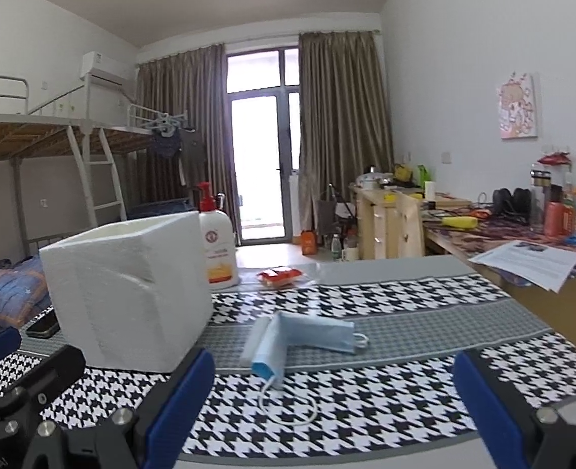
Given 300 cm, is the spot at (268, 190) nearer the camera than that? no
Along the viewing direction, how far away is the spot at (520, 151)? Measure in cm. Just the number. 109.1
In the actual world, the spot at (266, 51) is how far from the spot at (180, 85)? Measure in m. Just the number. 1.227
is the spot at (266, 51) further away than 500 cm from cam no
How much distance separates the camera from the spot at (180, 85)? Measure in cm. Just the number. 370.3
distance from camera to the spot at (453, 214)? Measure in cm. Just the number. 113.6
